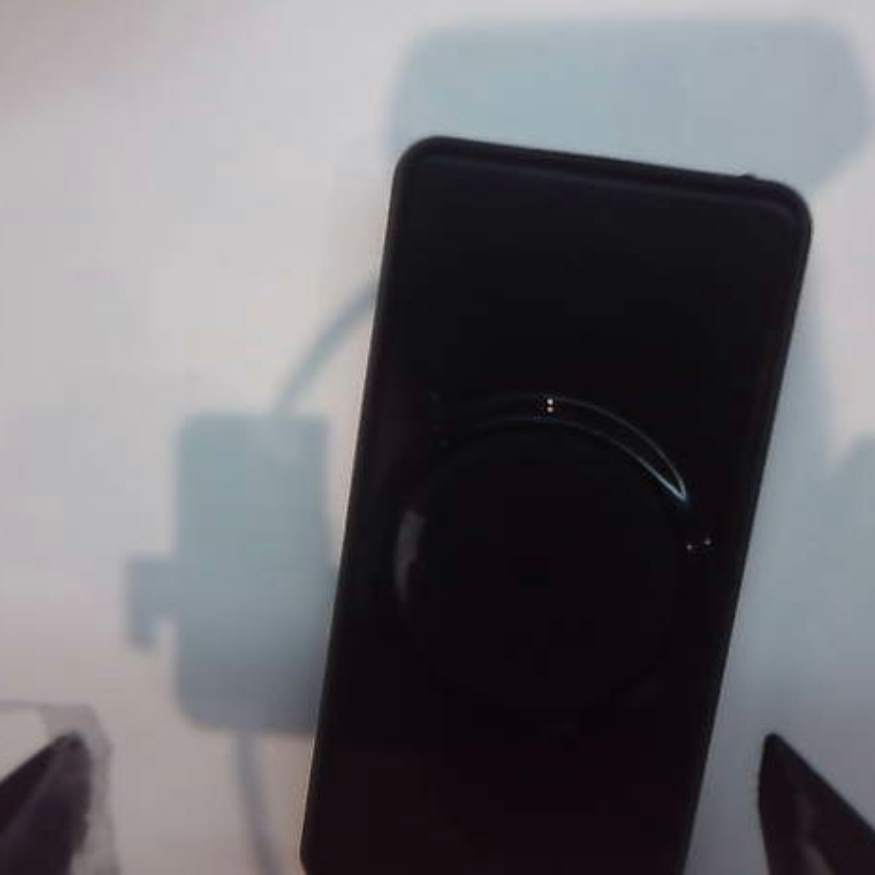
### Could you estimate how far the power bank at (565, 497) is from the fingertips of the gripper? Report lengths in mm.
60 millimeters

